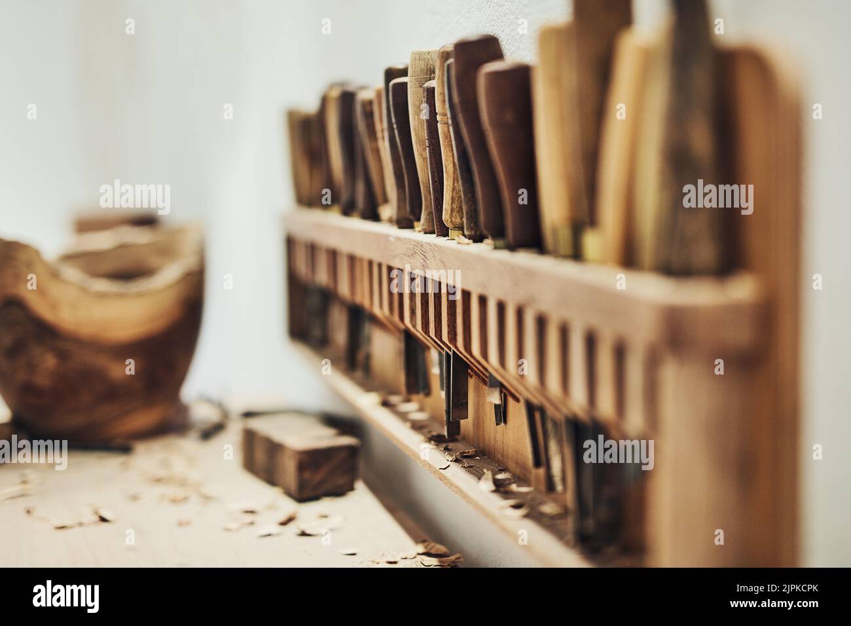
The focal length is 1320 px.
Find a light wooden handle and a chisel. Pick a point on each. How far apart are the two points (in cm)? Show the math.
Light wooden handle: pixel (620, 147), depth: about 71.3 cm
Chisel: pixel (558, 141), depth: about 77.2 cm
Difference in the image plane: about 3.0 cm
Depth difference = 77.2 - 71.3 = 5.9 cm
Total distance = sqrt(difference in the image plane^2 + depth difference^2) = sqrt(3.0^2 + 5.9^2) = 6.6 cm
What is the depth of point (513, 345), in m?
0.836
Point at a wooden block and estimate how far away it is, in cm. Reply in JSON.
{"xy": [300, 455], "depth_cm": 123.7}
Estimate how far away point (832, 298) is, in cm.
73.7
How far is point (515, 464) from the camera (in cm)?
95.9
